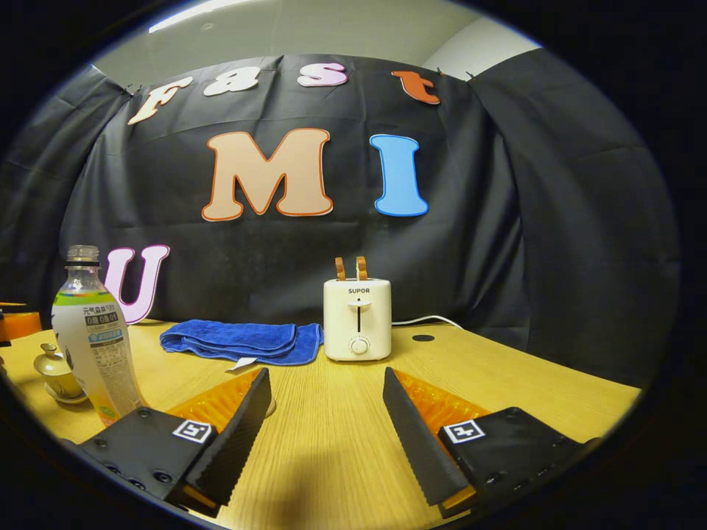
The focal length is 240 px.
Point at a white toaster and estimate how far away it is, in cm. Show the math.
Position in the image: (357, 299)
Edge pixels: (323, 319), (390, 319)
Span in the image = 390 − 323 = 67 px
Physical span ≈ 12.5 cm
Depth = focal length × physical span / span in the image = 240 × 12.5 / 67 = 44.8 cm
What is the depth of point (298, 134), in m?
0.60
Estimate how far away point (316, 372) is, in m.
0.38
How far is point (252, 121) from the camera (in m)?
0.60
